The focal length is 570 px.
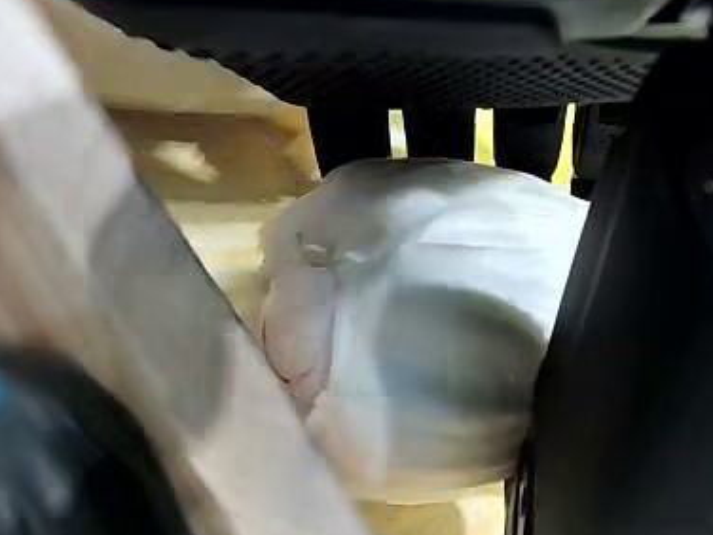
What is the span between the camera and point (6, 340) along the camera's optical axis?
0.098 m

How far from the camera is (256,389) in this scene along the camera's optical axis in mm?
90

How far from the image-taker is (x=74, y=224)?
9.6cm

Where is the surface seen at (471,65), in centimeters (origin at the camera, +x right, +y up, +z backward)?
(1.3, 2.4, -6.6)

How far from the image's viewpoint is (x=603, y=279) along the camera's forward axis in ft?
0.185

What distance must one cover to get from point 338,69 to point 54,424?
0.056 meters

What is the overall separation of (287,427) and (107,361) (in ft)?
0.086

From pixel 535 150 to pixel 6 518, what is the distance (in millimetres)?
102

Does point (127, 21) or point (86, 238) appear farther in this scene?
point (86, 238)

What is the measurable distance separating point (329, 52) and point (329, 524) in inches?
2.50

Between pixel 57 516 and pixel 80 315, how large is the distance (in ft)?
0.092

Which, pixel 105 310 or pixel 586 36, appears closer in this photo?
pixel 586 36

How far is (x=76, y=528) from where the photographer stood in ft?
0.247

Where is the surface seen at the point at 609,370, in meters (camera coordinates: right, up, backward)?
(0.027, -0.011, -0.057)

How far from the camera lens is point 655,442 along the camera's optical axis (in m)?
0.055

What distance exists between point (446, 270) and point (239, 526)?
44mm

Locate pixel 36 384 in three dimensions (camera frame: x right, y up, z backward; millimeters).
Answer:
(-39, -15, -83)

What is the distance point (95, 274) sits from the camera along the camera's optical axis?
0.304 ft

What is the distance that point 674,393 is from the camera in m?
0.051

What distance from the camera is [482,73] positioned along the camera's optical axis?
6.9cm

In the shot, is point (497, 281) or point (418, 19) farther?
point (497, 281)
